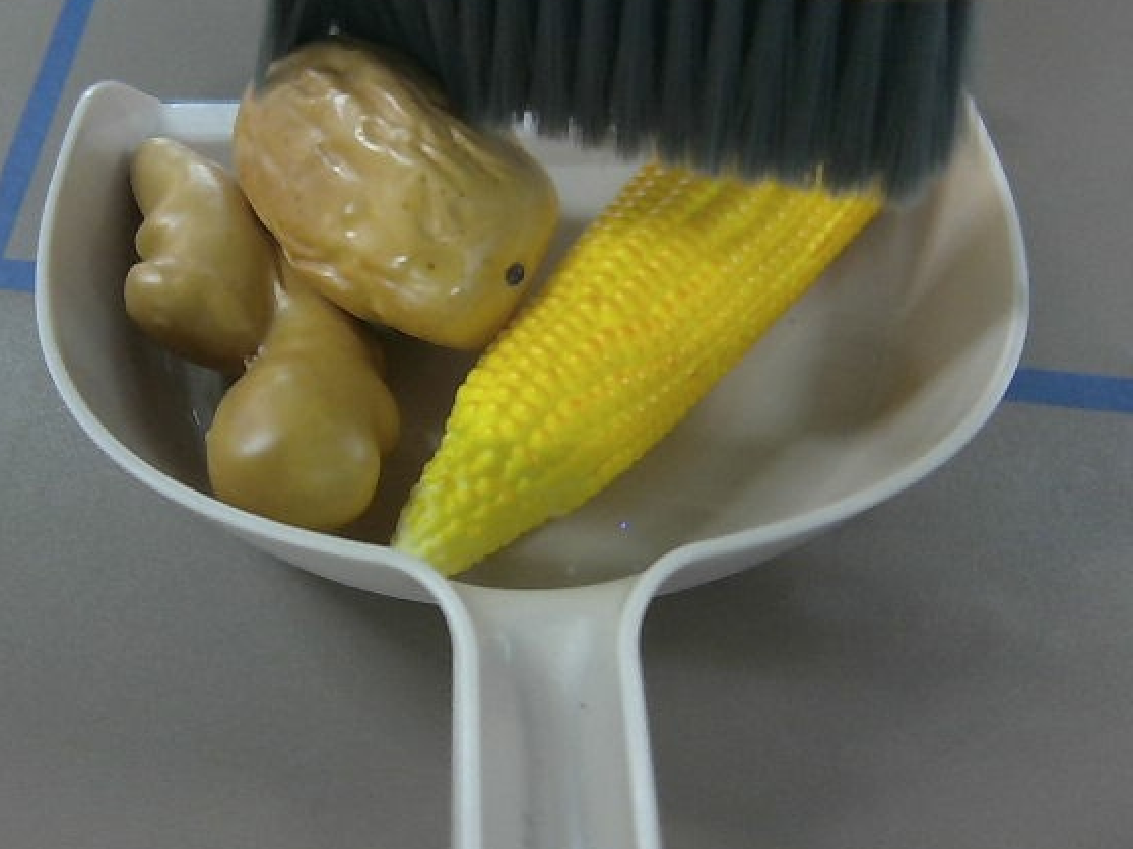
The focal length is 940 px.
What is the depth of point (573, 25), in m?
0.183
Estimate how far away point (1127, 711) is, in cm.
21.6
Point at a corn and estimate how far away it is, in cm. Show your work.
Pixel: (693, 263)
Edge pixels: (546, 287), (683, 416)
Apparent size = sqrt((683 - 546)^2 + (416 - 287)^2) = 188 px
Actual size ≈ 4.3 cm
Depth = focal length * actual size / apparent size = 940 * 4.3 / 188 = 21.5 cm
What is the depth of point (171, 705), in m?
0.229
